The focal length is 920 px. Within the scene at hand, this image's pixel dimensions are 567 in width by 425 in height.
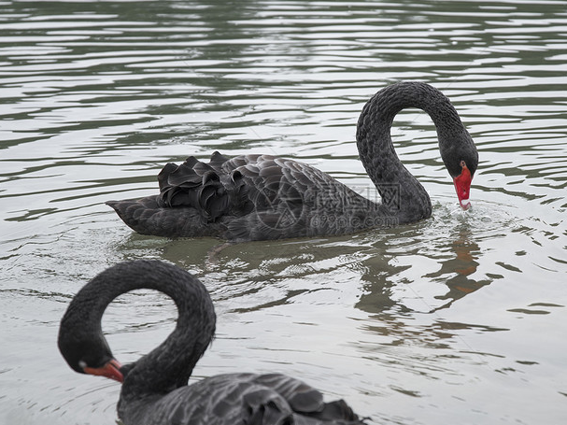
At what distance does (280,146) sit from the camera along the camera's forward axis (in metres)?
8.70

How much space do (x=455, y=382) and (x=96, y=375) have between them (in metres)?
1.72

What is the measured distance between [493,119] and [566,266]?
362 centimetres

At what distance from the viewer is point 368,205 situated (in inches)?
275

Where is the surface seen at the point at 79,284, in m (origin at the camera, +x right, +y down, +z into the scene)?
(-1.29, 0.46, 5.91)

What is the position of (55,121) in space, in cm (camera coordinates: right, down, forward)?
(-232, -92, 949)

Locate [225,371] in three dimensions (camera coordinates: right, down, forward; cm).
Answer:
(-29, 79, 460)

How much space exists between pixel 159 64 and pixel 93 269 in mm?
5970

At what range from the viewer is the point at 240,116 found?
9.58 metres

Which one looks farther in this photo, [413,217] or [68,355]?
[413,217]

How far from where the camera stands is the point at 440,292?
5.72 m

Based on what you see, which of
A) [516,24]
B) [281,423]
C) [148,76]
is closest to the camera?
[281,423]

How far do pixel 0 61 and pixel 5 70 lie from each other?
1.73 ft

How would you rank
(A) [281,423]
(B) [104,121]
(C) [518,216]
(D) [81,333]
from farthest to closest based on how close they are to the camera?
1. (B) [104,121]
2. (C) [518,216]
3. (D) [81,333]
4. (A) [281,423]

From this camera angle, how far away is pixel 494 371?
4.60 meters

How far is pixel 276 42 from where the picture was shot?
12.9 meters

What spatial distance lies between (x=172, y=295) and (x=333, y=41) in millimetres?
9302

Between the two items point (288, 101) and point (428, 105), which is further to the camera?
point (288, 101)

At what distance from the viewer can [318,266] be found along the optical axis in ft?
20.5

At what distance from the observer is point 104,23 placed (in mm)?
14054

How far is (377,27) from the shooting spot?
13.6 metres

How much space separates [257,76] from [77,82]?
213cm

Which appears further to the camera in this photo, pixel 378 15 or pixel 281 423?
pixel 378 15
